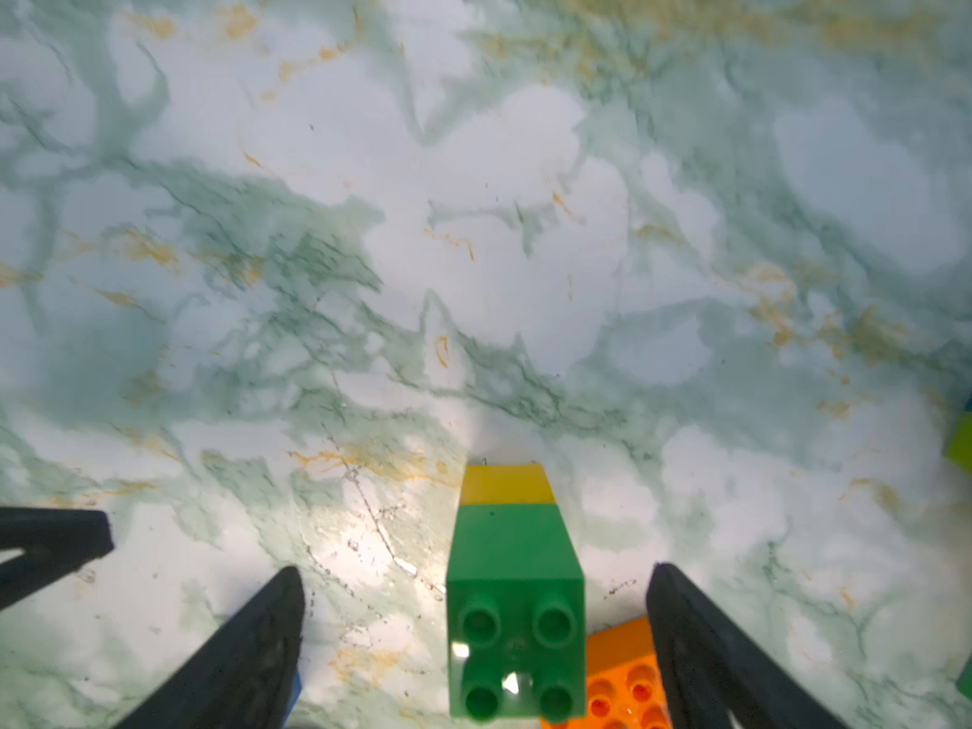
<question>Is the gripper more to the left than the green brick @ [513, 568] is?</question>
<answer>Yes</answer>
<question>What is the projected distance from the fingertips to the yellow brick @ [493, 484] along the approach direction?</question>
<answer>2.0 inches</answer>
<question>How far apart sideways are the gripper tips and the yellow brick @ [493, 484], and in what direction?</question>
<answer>Right: 0.4 inches</answer>
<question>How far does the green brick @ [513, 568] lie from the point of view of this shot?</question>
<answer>3.8 inches</answer>
